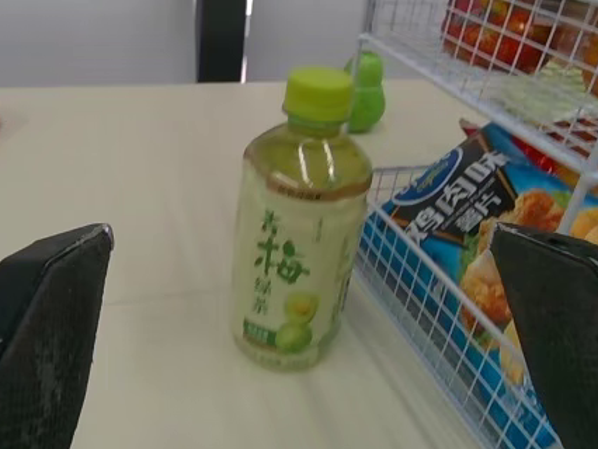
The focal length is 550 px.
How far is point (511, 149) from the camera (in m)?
0.309
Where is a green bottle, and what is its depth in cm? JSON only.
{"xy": [299, 222], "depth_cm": 25.0}
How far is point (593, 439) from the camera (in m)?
0.074
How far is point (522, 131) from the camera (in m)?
0.220
